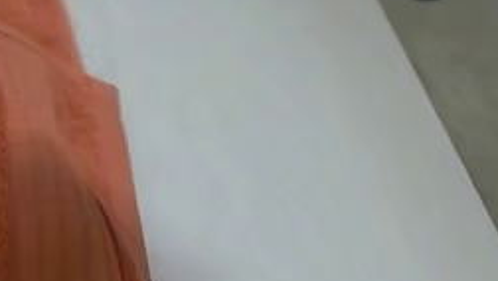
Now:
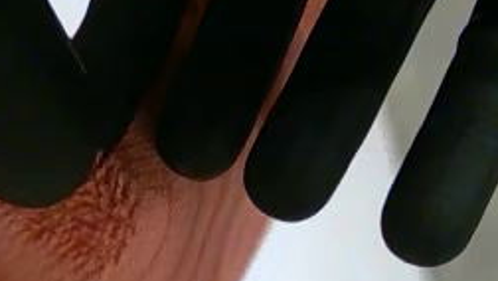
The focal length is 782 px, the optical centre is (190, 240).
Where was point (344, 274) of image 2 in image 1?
out of view
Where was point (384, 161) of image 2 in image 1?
[464, 188]
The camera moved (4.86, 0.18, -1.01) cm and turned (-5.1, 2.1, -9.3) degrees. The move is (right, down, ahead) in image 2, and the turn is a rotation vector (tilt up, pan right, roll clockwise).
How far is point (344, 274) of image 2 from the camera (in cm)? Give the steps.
Same point in image 1: out of view, so can't triangulate
Depth ~ 51.7 cm
